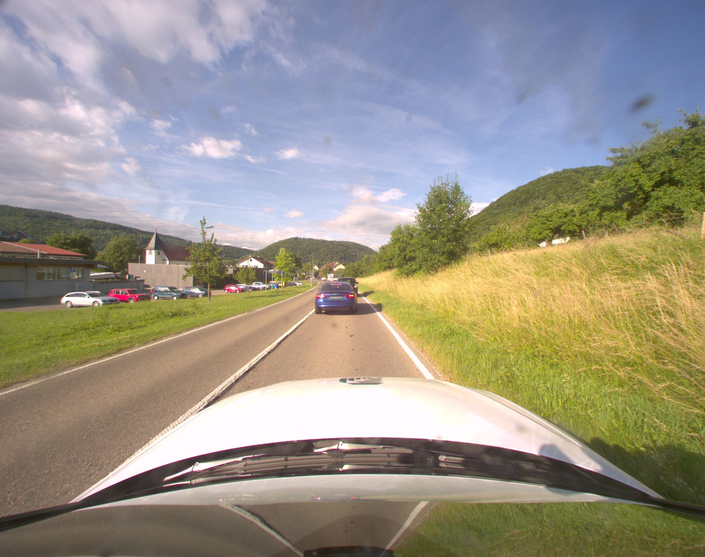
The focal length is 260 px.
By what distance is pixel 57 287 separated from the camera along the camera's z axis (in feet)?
112

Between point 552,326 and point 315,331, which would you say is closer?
point 552,326

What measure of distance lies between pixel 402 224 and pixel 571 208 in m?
16.3

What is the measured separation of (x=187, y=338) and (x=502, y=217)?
3301 inches

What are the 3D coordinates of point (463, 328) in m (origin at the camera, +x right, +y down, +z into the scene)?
(3.04, 1.45, 7.58)

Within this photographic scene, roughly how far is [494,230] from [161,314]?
1766 inches

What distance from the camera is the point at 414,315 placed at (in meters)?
9.43

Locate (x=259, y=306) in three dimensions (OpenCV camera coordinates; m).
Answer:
(-5.44, 1.65, 14.66)

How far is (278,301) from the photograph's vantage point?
18.7 meters

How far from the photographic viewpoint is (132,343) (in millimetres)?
6252

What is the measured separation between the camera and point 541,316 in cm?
510

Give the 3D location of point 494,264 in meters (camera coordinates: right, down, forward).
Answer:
(7.47, -0.69, 14.42)

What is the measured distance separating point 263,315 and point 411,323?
6194 mm

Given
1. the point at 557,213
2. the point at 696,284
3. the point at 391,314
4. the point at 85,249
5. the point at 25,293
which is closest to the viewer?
the point at 696,284

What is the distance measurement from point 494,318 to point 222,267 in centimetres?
2328

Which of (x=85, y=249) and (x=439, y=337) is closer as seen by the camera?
(x=439, y=337)

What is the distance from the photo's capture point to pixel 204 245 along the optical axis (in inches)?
871

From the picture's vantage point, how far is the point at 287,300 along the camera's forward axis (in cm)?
1883

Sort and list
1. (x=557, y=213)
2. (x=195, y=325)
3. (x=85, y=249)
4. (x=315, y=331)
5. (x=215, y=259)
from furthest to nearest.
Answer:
(x=85, y=249)
(x=557, y=213)
(x=215, y=259)
(x=195, y=325)
(x=315, y=331)

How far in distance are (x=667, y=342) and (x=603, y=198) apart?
63.9 ft

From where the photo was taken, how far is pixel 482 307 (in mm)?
7854

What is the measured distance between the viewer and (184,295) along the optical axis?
34.7m

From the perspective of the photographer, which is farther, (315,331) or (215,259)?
(215,259)
